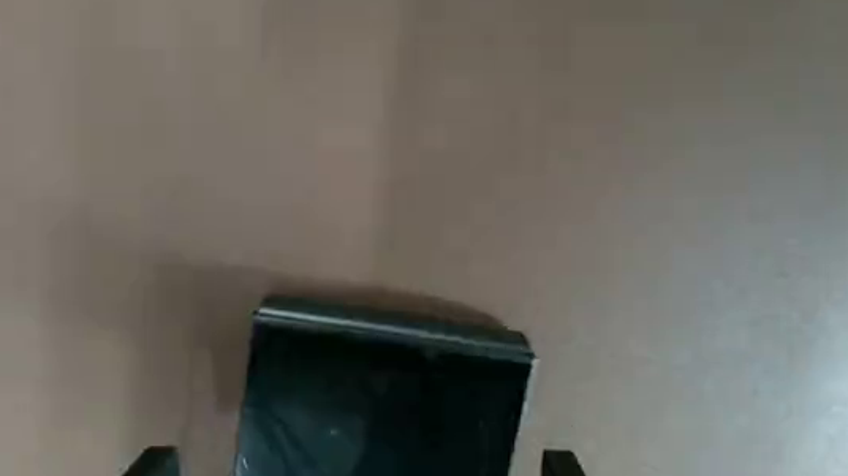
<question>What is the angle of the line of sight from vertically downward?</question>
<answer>9°</answer>
